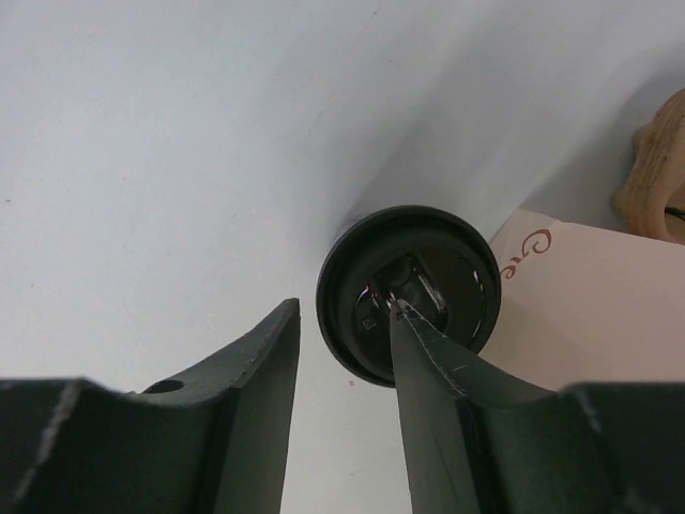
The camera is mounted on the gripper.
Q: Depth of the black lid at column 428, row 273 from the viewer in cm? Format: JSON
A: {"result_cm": 18.3}
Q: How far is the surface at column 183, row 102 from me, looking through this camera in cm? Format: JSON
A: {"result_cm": 25.2}
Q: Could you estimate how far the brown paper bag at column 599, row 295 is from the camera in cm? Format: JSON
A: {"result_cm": 18.8}
